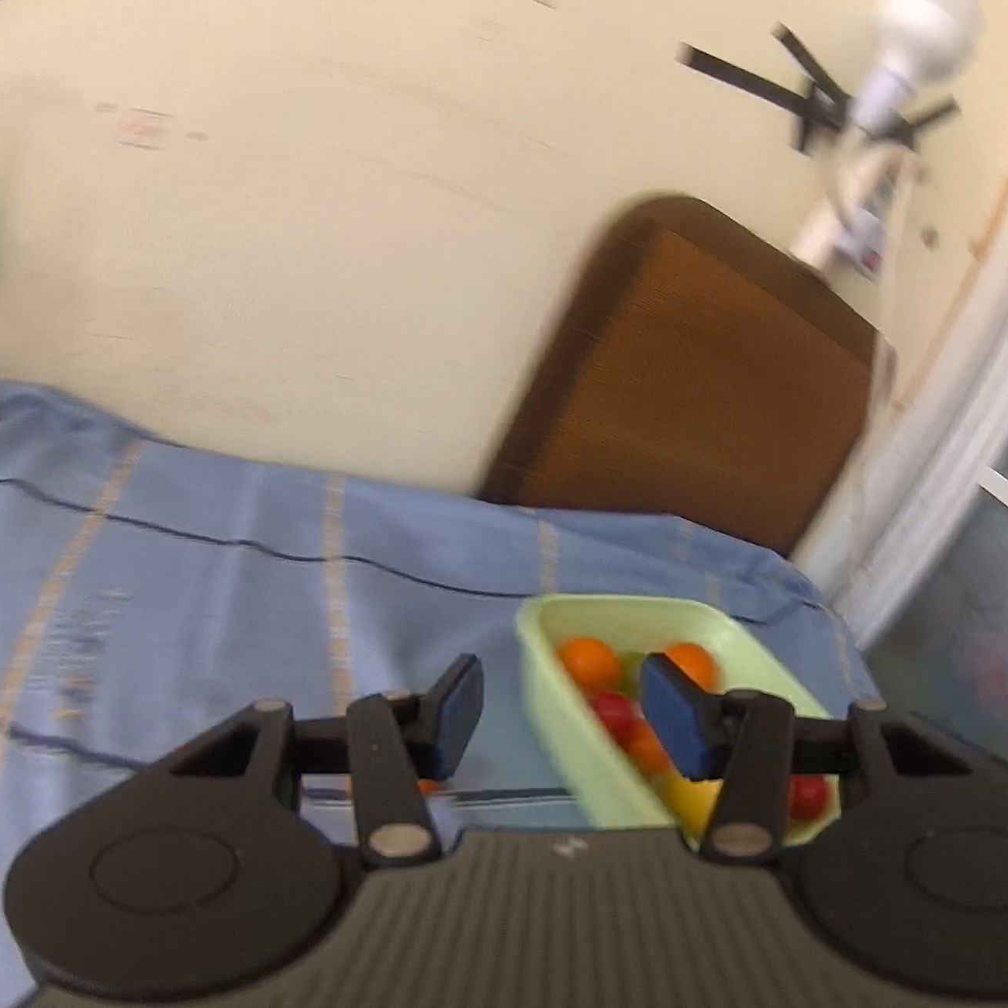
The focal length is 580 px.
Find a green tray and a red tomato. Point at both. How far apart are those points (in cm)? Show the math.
Green tray: at (614, 795), depth ≈ 22.7 cm
Red tomato: at (614, 709), depth ≈ 28.6 cm
Difference in the image plane ≈ 2.2 cm
Depth difference = 28.6 - 22.7 = 5.9 cm
Total distance = sqrt(difference in the image plane^2 + depth difference^2) = sqrt(2.2^2 + 5.9^2) = 6.3 cm
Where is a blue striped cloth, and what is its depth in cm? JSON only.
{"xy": [127, 586], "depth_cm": 23.3}
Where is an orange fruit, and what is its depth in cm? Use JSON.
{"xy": [592, 663], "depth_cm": 31.0}
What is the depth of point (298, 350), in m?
0.359
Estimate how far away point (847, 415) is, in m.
0.547
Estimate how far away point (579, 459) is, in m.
0.469
